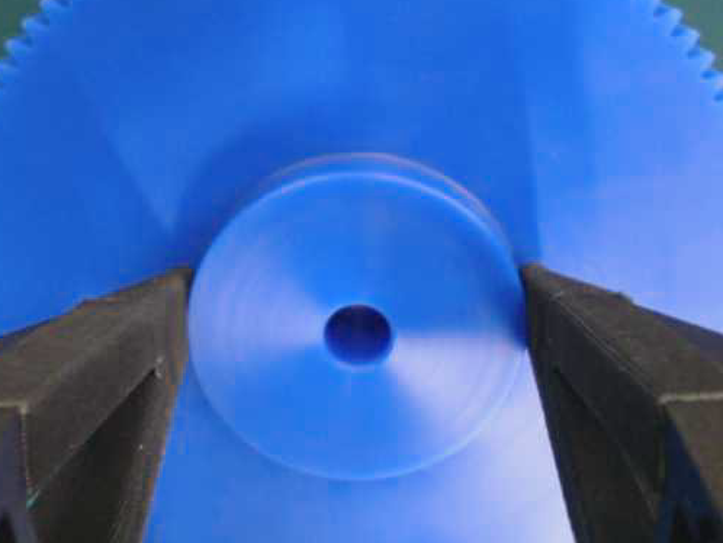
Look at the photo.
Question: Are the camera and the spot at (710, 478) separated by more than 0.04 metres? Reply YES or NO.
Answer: YES.

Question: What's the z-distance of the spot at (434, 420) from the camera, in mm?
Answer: That's 170 millimetres.

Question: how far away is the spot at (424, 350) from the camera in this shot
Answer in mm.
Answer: I'd say 165 millimetres.

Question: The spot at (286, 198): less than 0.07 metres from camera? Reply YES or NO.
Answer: NO.

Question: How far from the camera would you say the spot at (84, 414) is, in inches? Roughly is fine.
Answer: Close to 5 inches.

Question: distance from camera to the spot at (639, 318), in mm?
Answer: About 124 millimetres from the camera.

